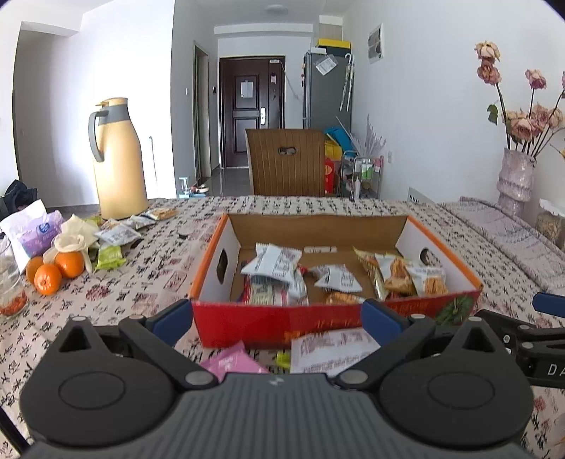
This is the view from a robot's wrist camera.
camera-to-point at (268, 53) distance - 3.8 meters
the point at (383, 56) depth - 1.7 meters
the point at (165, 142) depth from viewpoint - 2.5 meters
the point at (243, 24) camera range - 3.3 meters
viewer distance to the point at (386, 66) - 1.7 meters
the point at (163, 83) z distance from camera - 2.2 meters
